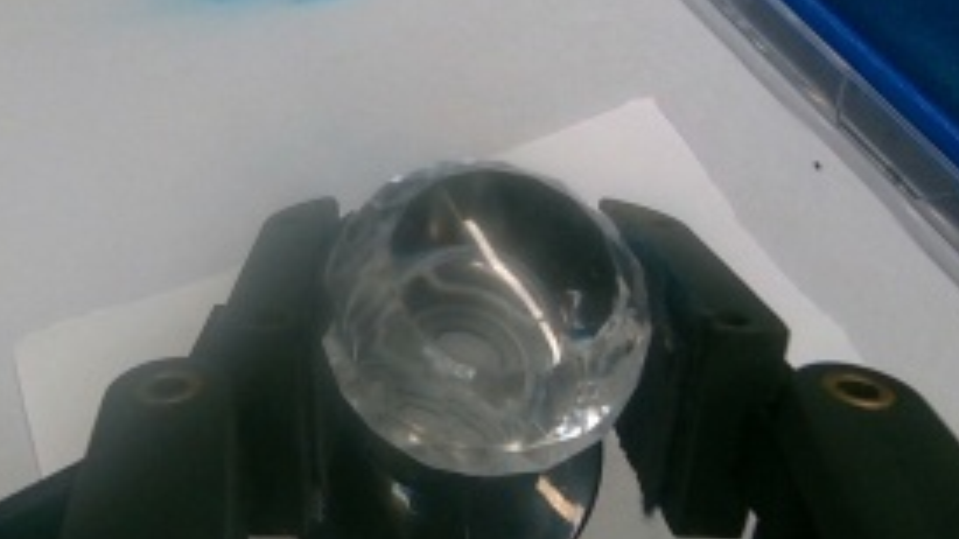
Query: Please work out how wide the faceted crystal-like knob is.
Result: 3.5 centimeters
